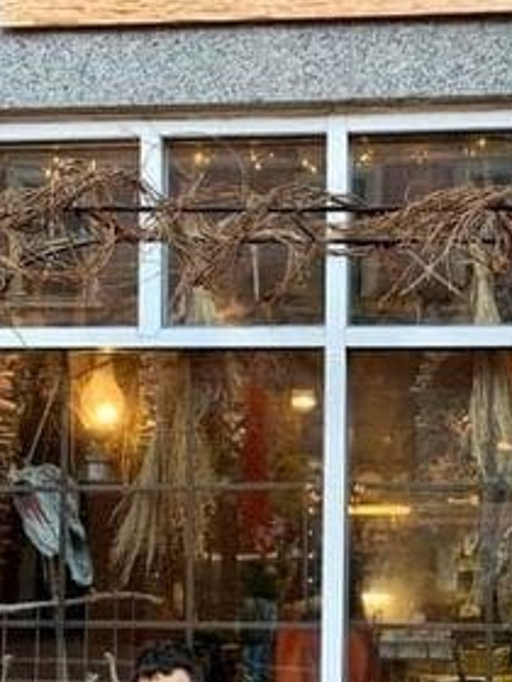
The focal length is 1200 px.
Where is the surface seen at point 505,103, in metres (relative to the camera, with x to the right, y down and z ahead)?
(0.87, -0.82, 4.24)

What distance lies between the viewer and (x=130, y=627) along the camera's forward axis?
14.5ft

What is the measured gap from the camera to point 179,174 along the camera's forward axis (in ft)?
14.9

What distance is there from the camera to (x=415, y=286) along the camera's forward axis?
13.7ft

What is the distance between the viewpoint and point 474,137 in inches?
170

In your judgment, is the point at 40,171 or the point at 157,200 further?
the point at 40,171

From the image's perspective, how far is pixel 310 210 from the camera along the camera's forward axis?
11.7 ft

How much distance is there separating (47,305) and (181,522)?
937mm

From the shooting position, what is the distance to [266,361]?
4.40 m

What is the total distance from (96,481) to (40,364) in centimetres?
48

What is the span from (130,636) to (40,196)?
1686 mm

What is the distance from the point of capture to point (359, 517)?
4.27m

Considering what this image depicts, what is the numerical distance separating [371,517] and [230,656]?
0.73 metres

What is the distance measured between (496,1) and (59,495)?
7.72 feet

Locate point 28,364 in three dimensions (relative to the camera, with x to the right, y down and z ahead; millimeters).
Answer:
(-840, 95, 4585)

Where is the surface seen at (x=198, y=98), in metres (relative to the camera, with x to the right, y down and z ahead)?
(-0.19, -0.84, 4.40)

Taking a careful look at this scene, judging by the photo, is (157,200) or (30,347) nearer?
(157,200)

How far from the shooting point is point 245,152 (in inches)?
178

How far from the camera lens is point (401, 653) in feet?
13.8

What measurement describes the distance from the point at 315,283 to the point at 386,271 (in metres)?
0.26
